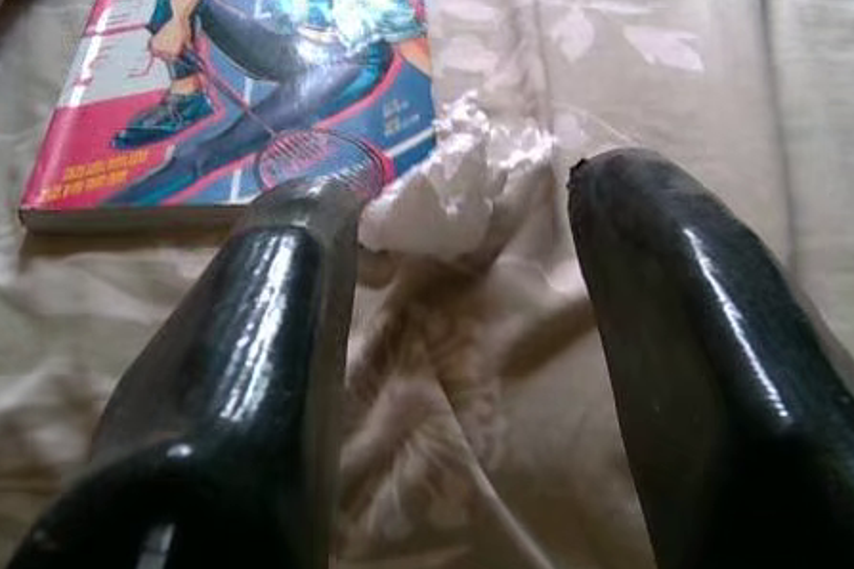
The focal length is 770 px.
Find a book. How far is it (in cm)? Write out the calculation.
Position in the image: (253, 54)
Edge pixels: (70, 67), (429, 64)
Span in pixels = √((429 - 70)² + (67 - 64)²) = 359 px
Real span ≈ 15.1 cm
Distance = focal length × real span / span in pixels = 770 × 15.1 / 359 = 32.4 cm
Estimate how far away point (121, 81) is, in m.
0.319
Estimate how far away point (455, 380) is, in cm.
25.4
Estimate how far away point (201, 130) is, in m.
0.303
